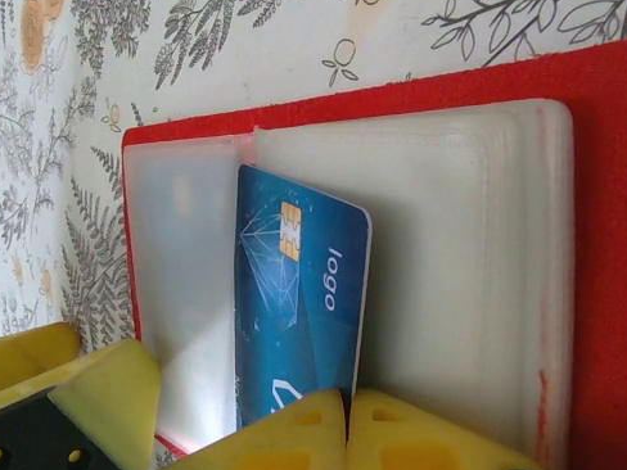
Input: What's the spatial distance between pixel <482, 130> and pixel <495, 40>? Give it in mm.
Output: approximately 16 mm
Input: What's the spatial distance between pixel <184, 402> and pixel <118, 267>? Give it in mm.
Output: approximately 66 mm
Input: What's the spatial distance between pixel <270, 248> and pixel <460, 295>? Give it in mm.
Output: approximately 45 mm
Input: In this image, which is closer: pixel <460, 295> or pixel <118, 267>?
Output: pixel <460, 295>
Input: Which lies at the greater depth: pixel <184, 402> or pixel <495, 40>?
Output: pixel <184, 402>
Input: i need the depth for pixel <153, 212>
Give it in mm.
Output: approximately 164 mm
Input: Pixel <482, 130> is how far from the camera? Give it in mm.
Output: approximately 75 mm
